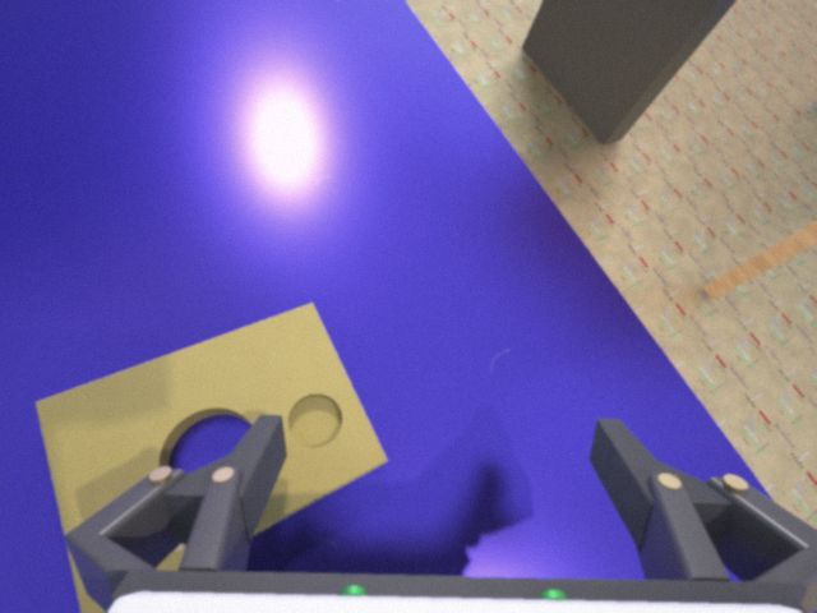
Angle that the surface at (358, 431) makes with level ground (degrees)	0
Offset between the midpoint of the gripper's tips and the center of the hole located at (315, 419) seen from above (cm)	3.8
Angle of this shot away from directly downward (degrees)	29
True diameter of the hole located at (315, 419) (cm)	1.8
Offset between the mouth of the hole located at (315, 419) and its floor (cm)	0.4
